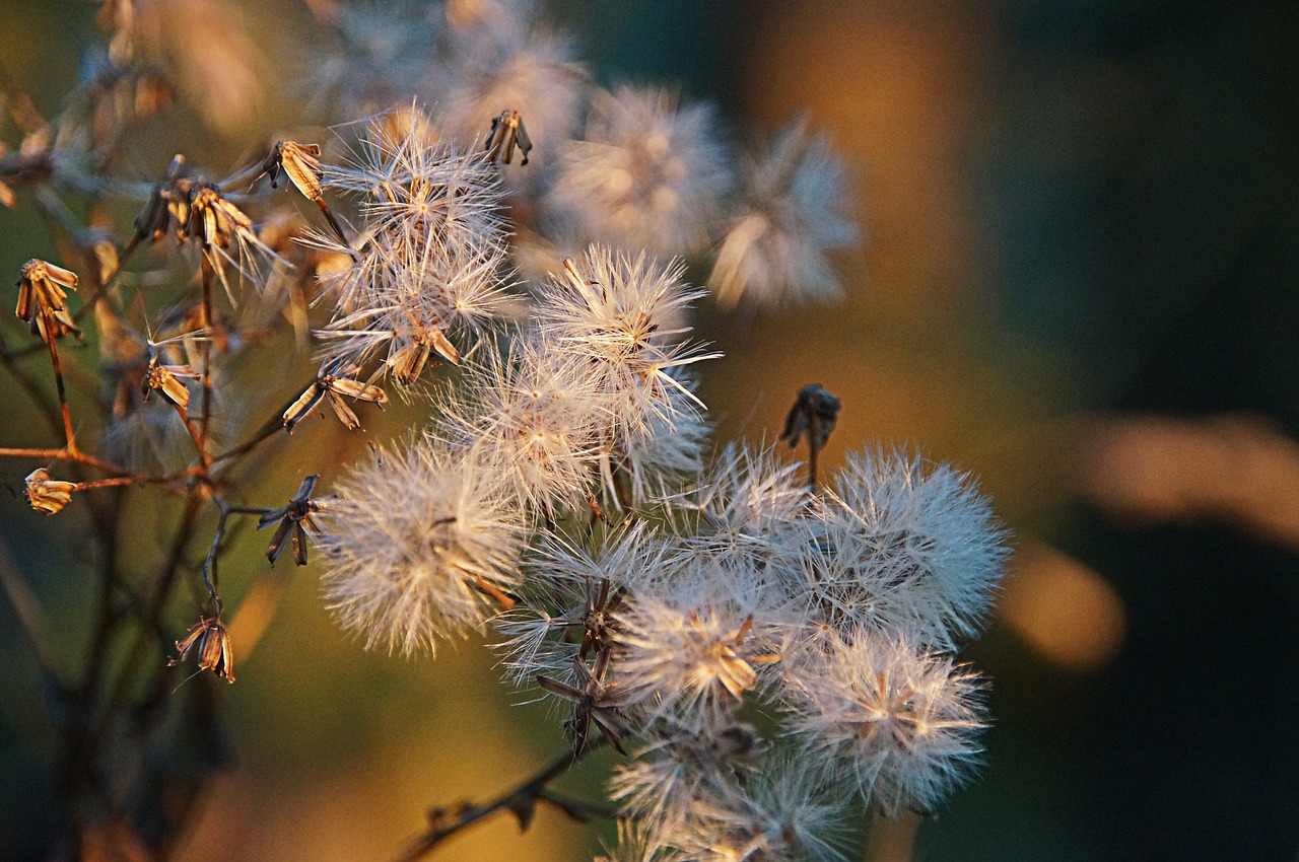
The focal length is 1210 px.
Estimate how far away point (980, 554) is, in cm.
10.5
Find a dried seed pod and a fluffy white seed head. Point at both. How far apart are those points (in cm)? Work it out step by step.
Dried seed pod: at (334, 398), depth: about 9.8 cm
Fluffy white seed head: at (418, 550), depth: about 9.7 cm
Offset across the image: about 1.4 cm
Depth offset = 9.8 - 9.7 = 0.1 cm
Distance = sqrt(offset across the image^2 + depth offset^2) = sqrt(1.4^2 + 0.1^2) = 1.4 cm
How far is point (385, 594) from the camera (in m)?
0.097
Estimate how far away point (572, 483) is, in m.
0.102
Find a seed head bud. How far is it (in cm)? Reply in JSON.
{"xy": [46, 299], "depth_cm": 9.7}
